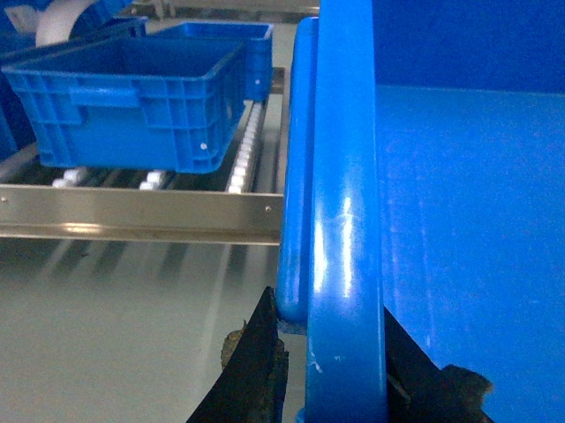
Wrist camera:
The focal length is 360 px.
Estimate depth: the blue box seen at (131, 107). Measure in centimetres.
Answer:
55.8 centimetres.
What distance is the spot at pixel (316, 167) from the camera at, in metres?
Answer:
0.085 metres.
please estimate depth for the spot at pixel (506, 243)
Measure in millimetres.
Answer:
245 millimetres.
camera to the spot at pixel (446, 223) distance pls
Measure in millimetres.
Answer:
250 millimetres.
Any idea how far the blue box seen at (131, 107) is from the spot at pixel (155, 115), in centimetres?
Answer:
3.8 centimetres.
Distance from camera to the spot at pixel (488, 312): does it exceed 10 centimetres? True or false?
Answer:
True.
